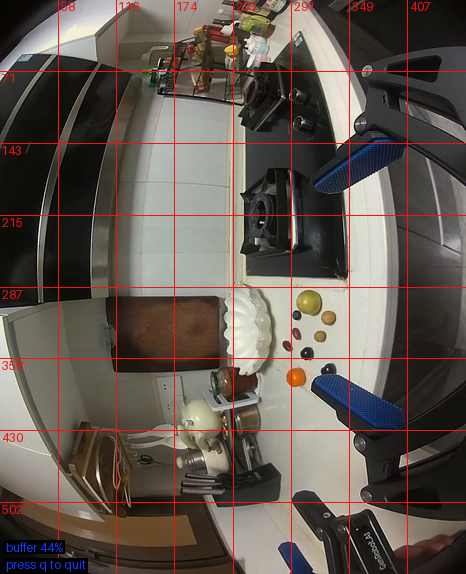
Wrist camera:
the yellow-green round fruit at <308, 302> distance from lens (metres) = 0.404
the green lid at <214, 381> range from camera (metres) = 0.656
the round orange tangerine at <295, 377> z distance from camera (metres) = 0.451
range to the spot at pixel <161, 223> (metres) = 0.702
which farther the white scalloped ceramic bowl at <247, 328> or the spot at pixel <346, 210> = white scalloped ceramic bowl at <247, 328>
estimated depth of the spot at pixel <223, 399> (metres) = 0.664
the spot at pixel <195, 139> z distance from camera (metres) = 0.724
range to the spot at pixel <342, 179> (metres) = 0.091
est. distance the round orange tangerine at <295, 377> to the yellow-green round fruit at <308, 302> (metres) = 0.177
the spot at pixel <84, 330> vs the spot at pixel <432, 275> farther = spot at pixel <84, 330>
